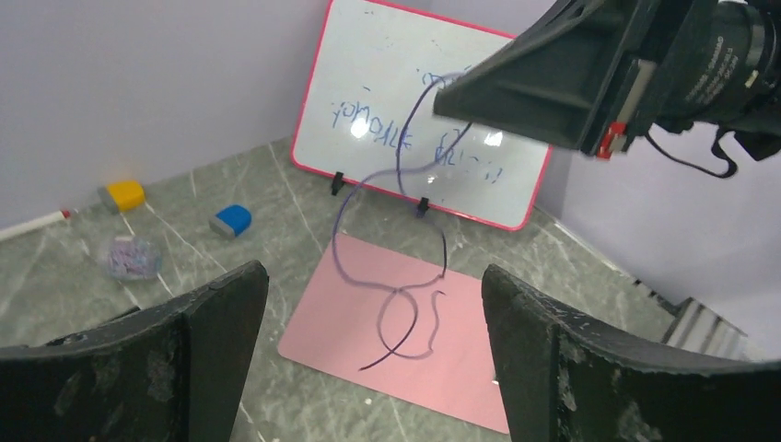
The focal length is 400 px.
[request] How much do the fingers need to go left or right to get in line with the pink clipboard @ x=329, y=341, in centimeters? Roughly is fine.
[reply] left by 7 cm
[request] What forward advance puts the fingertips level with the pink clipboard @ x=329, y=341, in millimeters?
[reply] approx. 127 mm
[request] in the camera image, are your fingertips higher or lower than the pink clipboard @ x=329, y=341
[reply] higher
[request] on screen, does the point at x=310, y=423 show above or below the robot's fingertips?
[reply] below
